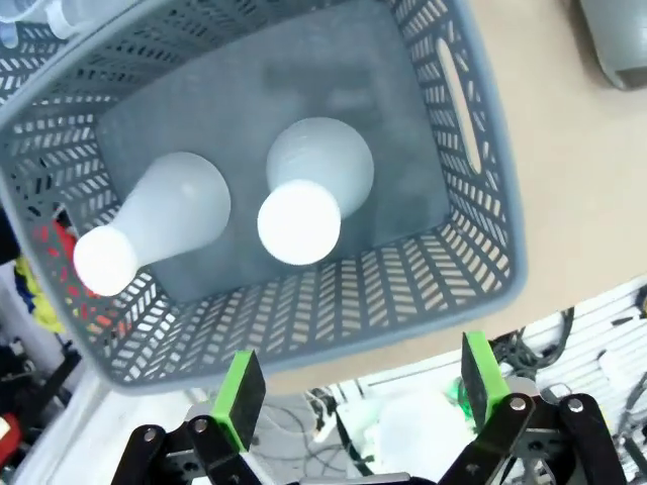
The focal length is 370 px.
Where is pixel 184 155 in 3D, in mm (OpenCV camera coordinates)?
(-117, -77, 278)

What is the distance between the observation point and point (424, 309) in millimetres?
212

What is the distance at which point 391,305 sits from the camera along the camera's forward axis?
22.9 cm

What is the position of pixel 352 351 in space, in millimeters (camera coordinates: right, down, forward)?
(14, 59, 207)

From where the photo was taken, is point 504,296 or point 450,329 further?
point 450,329

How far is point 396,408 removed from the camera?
53.6 cm

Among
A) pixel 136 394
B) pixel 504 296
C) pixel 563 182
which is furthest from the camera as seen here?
pixel 563 182

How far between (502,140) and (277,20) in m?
0.19

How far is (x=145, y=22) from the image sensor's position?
156 mm

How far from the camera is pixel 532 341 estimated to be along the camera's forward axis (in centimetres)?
51.8

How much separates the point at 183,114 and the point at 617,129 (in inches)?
15.83

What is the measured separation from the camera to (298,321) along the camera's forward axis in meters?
0.25

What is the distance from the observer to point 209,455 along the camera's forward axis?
8.4 centimetres

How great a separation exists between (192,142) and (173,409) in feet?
4.79

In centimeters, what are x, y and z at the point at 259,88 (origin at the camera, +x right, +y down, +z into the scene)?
(-5.4, -12.7, 26.8)

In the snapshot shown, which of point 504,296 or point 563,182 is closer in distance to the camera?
point 504,296

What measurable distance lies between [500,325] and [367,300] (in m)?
0.19

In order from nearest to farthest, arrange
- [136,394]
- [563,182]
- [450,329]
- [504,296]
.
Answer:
[504,296] < [136,394] < [563,182] < [450,329]

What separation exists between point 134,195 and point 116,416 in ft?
4.46

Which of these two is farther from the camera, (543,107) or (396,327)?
(543,107)

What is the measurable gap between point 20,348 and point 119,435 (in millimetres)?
1192

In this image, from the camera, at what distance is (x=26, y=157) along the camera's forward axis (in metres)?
0.20

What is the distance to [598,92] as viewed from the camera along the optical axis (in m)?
0.25
